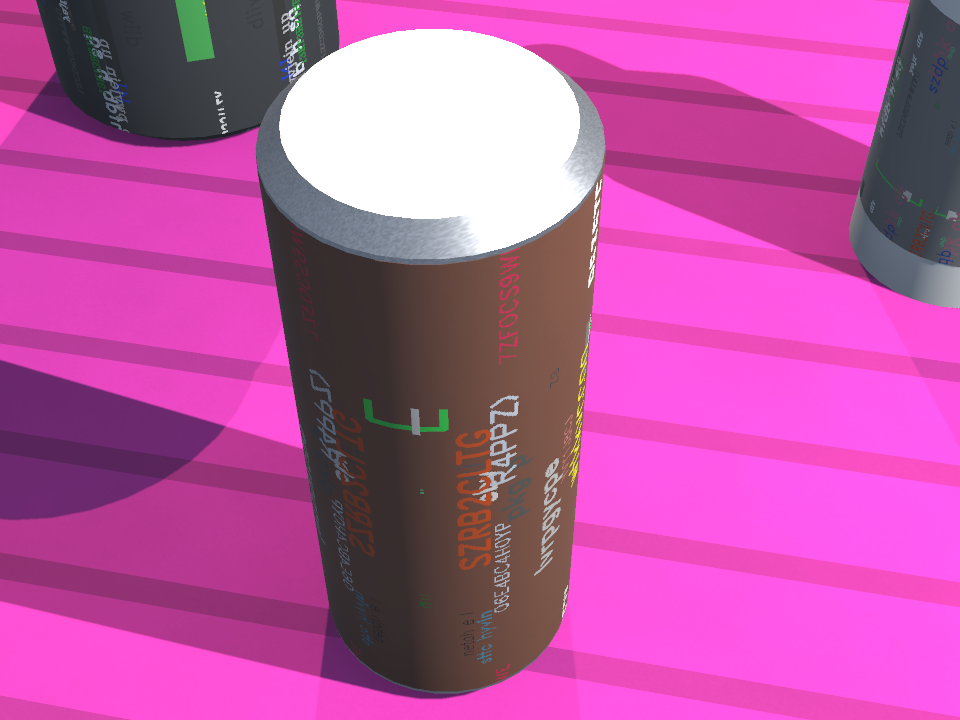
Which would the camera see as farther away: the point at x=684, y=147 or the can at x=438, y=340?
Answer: point at x=684, y=147
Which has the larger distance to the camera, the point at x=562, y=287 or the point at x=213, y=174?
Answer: point at x=213, y=174
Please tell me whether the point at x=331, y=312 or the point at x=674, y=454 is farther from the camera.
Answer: point at x=674, y=454
